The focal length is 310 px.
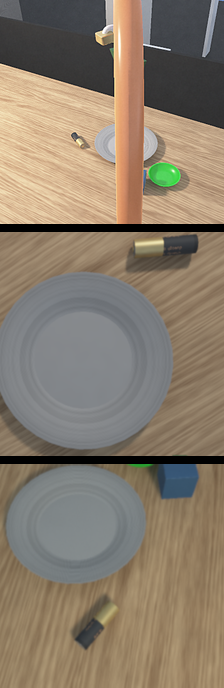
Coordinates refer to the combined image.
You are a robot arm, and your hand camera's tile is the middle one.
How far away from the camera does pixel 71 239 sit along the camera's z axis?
14.34 inches

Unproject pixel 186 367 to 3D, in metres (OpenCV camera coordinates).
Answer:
(0.089, 0.028, 0.385)

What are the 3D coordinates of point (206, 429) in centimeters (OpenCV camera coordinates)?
(11.6, 10.6, 39.3)

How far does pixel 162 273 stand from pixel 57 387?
0.19m

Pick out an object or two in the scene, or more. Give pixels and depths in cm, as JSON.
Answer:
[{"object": "plate", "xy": [83, 360], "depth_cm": 37.4}, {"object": "battery", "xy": [165, 246], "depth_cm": 35.0}]

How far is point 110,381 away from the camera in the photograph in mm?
378

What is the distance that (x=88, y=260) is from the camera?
0.37 meters

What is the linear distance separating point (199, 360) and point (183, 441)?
104 millimetres

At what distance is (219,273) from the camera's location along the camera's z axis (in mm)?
377

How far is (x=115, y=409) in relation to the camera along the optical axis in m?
0.38

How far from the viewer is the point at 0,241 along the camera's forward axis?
36.0 cm

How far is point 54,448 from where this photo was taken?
0.39m

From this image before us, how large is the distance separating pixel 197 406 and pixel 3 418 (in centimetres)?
24.4

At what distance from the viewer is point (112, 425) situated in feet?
1.22
